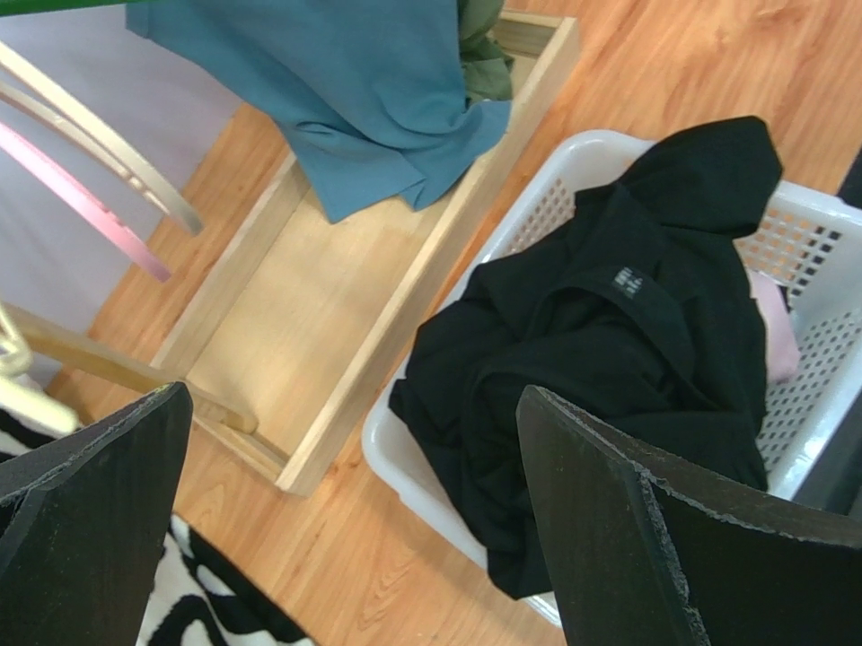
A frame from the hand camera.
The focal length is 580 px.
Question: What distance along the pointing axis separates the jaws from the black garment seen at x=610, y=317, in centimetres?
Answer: Estimated 16.4cm.

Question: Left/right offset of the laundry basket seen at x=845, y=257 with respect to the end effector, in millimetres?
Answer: 350mm right.

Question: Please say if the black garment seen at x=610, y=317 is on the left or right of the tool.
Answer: Going by the photo, right.

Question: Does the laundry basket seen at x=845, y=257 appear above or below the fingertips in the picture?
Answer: The laundry basket seen at x=845, y=257 appears above the fingertips in the picture.

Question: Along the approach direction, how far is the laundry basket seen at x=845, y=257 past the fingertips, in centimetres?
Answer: Still 22.7cm.

